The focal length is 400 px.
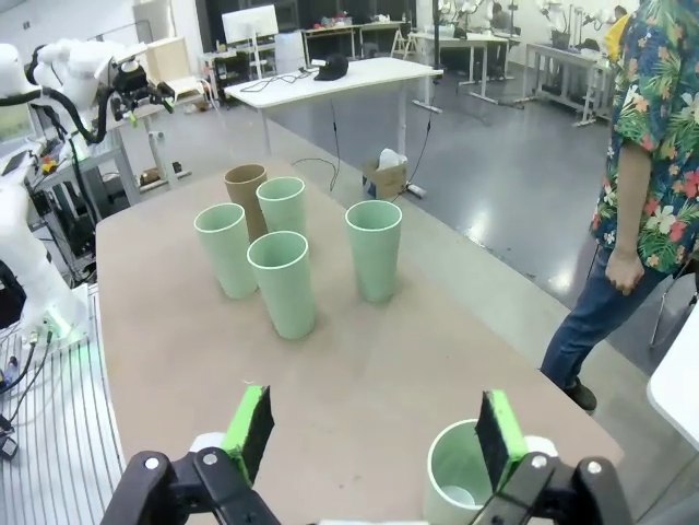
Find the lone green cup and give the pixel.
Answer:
(459, 476)

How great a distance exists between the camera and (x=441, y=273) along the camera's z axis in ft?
6.743

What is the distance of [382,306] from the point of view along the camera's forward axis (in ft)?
2.218

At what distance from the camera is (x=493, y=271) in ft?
6.723

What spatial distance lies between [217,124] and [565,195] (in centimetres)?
390.2

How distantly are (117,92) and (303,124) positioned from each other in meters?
3.617

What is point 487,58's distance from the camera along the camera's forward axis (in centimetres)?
483.4

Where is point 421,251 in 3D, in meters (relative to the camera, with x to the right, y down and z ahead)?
(0.414, -0.149, 2.216)

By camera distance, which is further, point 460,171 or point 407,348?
point 460,171

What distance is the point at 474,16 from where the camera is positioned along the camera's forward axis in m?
4.593

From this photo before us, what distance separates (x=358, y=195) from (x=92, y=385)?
229.2cm

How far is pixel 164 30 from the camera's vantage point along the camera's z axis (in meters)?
4.774

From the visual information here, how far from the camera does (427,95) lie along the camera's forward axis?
4366mm

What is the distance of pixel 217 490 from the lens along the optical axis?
0.077 m

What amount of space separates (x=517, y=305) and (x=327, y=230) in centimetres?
135.1

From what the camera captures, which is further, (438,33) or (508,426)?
(438,33)

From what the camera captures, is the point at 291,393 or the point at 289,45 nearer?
the point at 291,393

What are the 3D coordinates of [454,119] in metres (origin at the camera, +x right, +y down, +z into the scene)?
(1.152, -1.709, 3.918)
